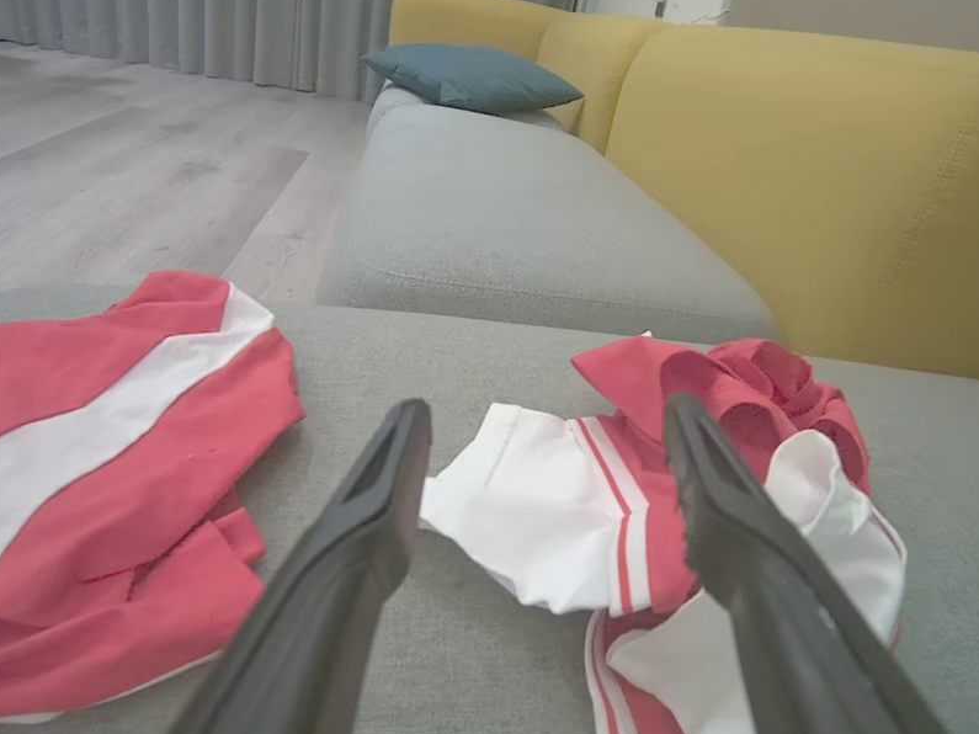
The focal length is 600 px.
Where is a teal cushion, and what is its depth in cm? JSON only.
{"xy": [469, 76], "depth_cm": 159.6}
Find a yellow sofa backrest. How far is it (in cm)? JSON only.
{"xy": [863, 179], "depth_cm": 70.8}
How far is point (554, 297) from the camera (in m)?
0.67
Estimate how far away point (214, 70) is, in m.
3.20
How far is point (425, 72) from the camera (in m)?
1.59
